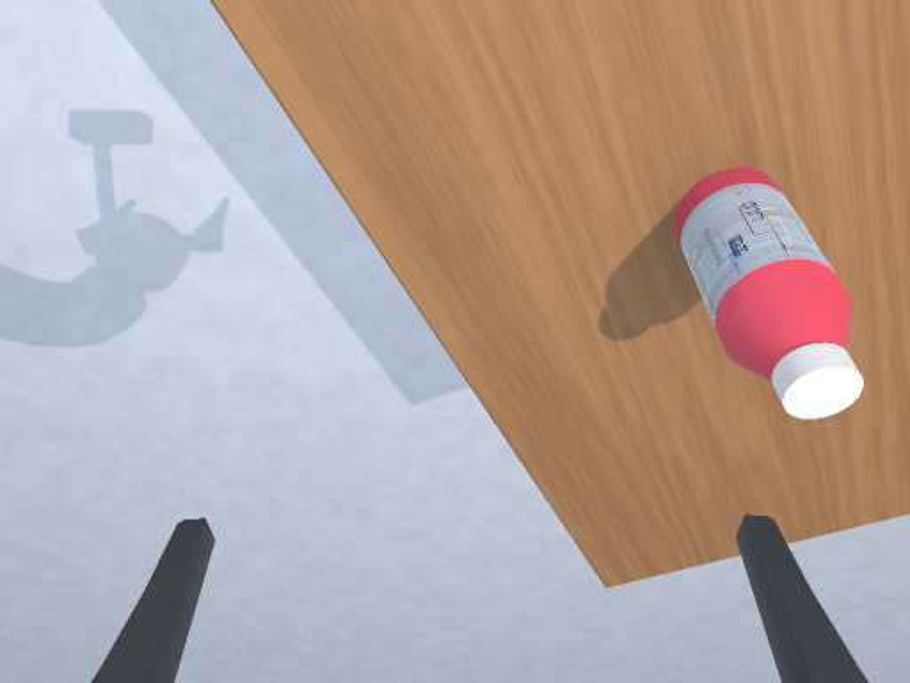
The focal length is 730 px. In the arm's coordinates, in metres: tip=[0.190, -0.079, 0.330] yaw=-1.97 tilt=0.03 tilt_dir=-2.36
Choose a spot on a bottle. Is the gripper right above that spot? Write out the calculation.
Bottle: at (770, 290)
Going straight down, the gripper lands at: (450, 8)
Offset right in the image ≈ 0.127 m
Offset up in the image ≈ -0.083 m
Image right, in the arm's axes = (cos(yaw), sin(yaw)) = (cos(-1.97), sin(-1.97)) = (-0.389, -0.921)
Image up, in the arm's axes = (-sin(yaw), cos(yaw)) = (0.921, -0.389)
Move = offset right · image right + offset up · image up = 0.127 · (-0.389, -0.921) + (-0.083) · (0.921, -0.389) = (-0.126, -0.085) m
New position = tip + move = (0.190, -0.079) + (-0.126, -0.085) = (0.064, -0.164) m
Length of the move = √((-0.126)² + (-0.085)²) = 0.152 m
Lined up (within 0.02 m)? 0.152 ≥ 0.02, so no
